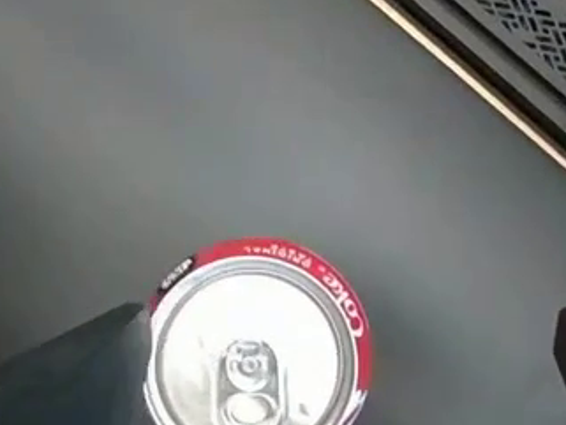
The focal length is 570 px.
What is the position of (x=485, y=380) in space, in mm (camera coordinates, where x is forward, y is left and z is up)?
(249, -93, -76)

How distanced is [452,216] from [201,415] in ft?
0.549

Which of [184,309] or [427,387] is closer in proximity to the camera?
[184,309]

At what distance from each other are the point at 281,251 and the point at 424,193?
0.460 feet

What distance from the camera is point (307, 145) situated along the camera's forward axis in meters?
0.263

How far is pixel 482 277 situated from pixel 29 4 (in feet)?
0.830

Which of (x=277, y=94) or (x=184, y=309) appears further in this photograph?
(x=277, y=94)

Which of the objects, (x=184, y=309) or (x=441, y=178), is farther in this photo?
(x=441, y=178)

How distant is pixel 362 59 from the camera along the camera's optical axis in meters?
0.266

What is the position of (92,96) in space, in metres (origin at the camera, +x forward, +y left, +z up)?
(0.269, 0.090, 0.055)

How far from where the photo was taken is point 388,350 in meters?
0.252

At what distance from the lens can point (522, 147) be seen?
0.849 ft

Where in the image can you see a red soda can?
(254, 355)

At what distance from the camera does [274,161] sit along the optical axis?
0.862 ft

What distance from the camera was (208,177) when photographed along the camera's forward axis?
26.3cm

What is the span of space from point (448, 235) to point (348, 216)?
1.87 inches

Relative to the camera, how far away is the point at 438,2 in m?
0.257

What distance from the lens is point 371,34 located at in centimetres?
26.7
